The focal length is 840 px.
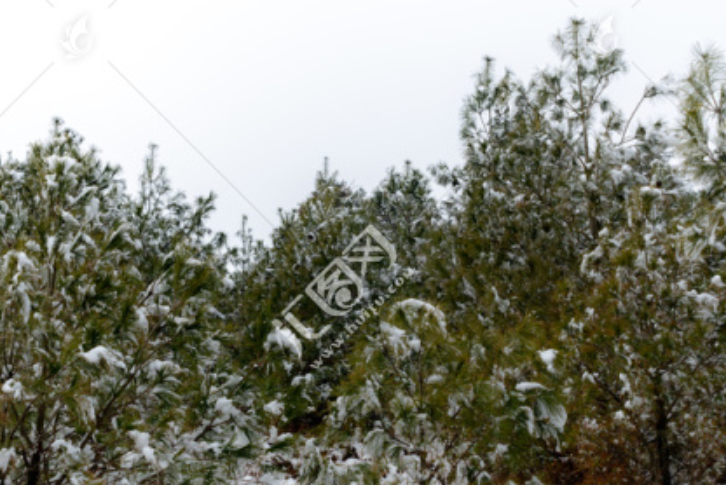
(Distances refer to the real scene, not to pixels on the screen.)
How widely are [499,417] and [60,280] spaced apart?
2.92 m

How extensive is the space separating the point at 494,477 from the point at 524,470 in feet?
1.33

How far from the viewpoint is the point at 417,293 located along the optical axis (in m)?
12.6

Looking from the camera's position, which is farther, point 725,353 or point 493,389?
point 725,353

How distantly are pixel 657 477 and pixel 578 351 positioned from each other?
4.82ft

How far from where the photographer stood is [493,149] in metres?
12.7

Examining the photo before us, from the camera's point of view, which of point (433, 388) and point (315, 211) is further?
point (315, 211)

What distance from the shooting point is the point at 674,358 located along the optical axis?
7850 mm

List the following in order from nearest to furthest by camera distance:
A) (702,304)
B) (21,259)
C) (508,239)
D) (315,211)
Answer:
(21,259) → (702,304) → (508,239) → (315,211)

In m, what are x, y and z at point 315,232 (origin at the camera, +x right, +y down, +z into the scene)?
(-0.85, -0.14, 14.62)

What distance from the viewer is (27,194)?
5.67 m

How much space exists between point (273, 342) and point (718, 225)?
2.93 meters

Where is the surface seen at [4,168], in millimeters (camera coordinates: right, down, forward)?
(-2499, -508, 5807)

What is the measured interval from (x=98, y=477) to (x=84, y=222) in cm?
163

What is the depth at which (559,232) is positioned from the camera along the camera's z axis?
1143cm

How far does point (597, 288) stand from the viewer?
823cm

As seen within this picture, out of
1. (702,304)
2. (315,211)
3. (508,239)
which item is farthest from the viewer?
(315,211)

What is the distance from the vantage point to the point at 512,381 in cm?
557

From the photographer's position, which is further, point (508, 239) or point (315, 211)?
point (315, 211)

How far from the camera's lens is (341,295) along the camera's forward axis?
12.3 metres

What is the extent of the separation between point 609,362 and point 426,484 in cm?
325

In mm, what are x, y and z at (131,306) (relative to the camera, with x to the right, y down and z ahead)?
(-1420, 397, 5083)

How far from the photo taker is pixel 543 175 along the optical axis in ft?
39.3
